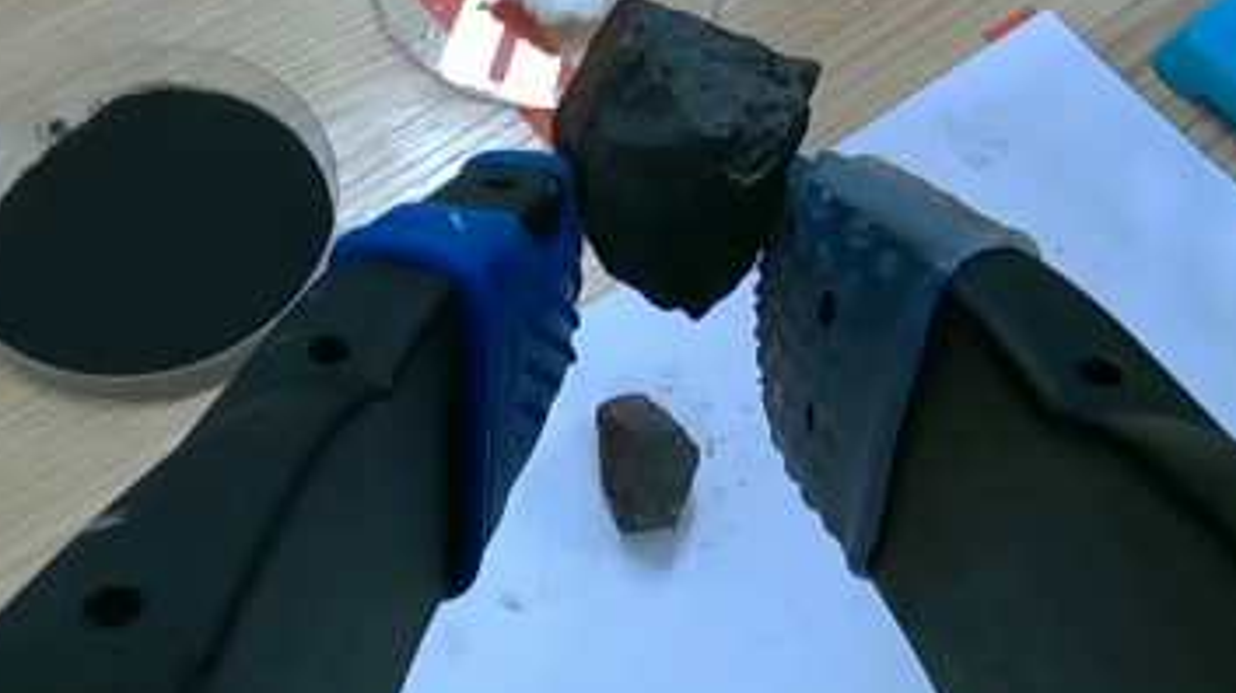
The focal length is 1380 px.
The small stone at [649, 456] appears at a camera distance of 26.7 cm.
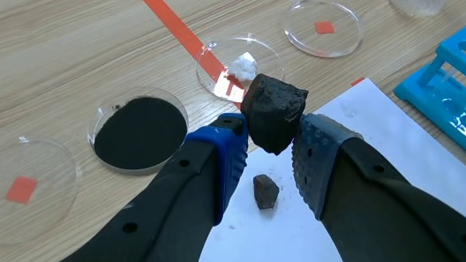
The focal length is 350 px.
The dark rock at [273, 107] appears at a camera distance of 13.4 cm.
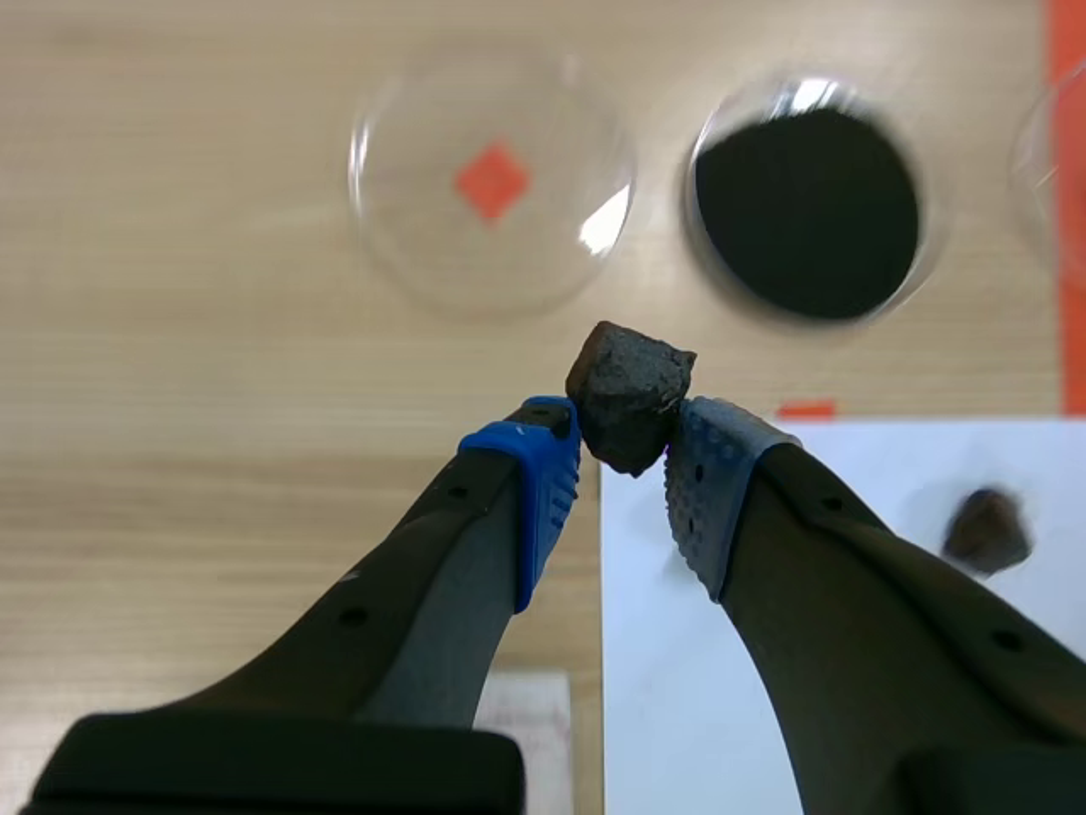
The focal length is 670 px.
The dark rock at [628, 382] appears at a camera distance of 13.6 cm.
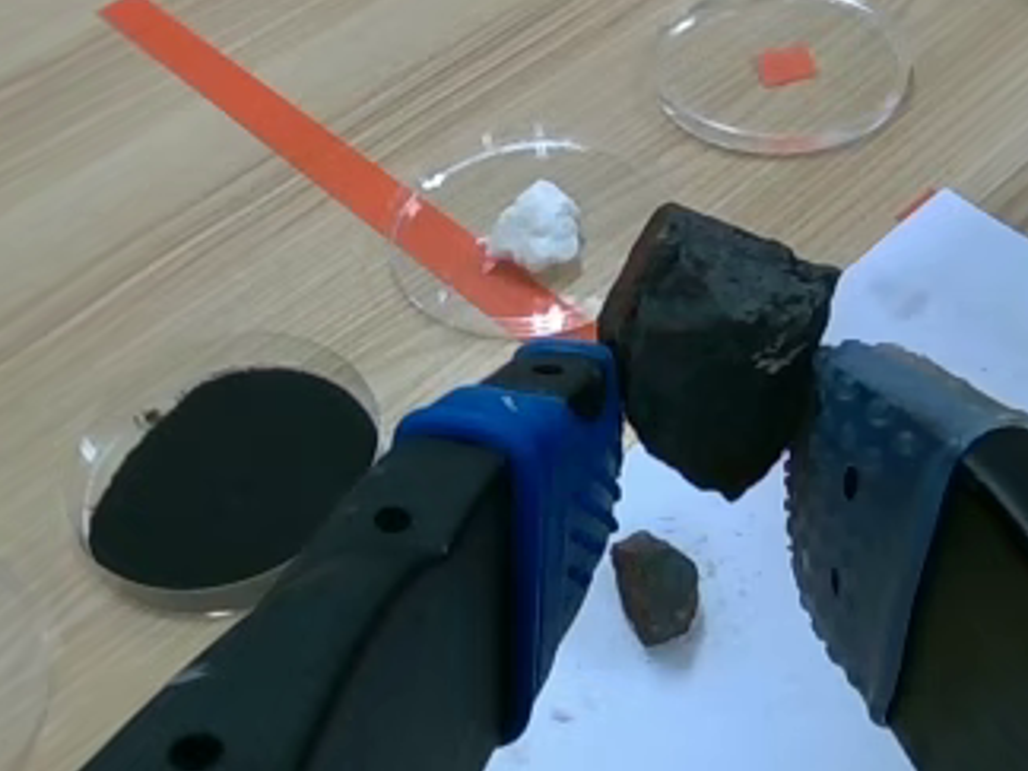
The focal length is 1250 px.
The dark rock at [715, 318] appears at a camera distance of 13.4 cm.
